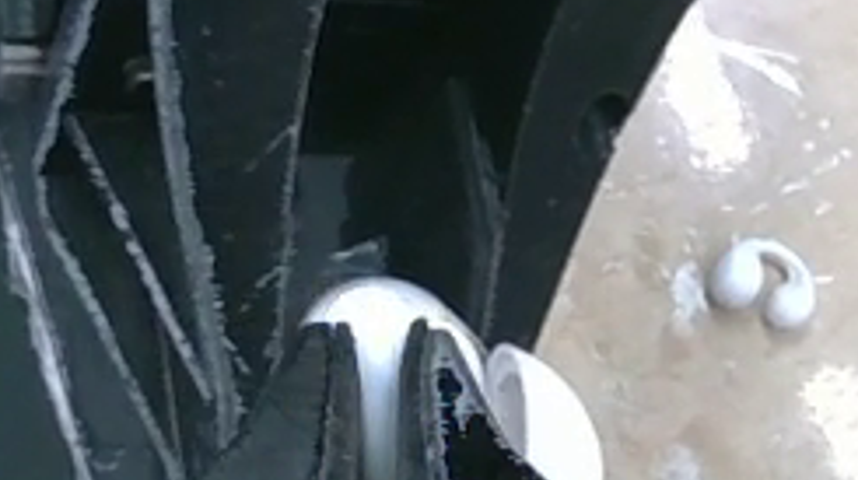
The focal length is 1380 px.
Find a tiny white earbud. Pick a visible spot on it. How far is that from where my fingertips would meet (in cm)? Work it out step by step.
Where the fingertips would meet: at (382, 355), depth: about 14.9 cm
Tiny white earbud: at (737, 282), depth: about 36.8 cm
Forward = object depth - fingertip depth = 36.8 - 14.9 = 21.9 cm
Right of the fingertips: about 9.3 cm
Down from the fingertips: about 0.7 cm
Straight-line distance = sqrt(forward^2 + right^2 + down^2) = sqrt(21.9^2 + 9.3^2 + 0.7^2) = 23.8 cm
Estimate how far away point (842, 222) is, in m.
0.378
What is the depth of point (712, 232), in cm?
38.3
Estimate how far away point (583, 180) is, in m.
0.185
